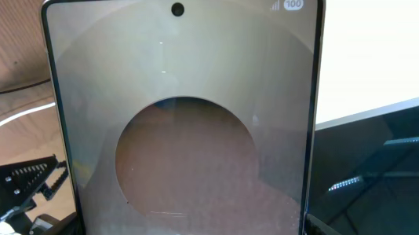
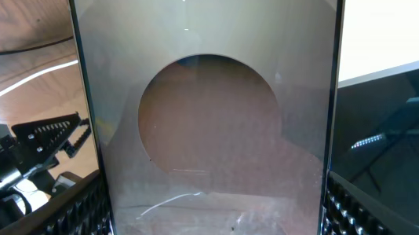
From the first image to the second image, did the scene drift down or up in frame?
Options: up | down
up
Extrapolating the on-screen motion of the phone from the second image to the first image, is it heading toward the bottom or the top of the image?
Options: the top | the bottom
the bottom
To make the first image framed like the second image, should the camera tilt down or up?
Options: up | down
down
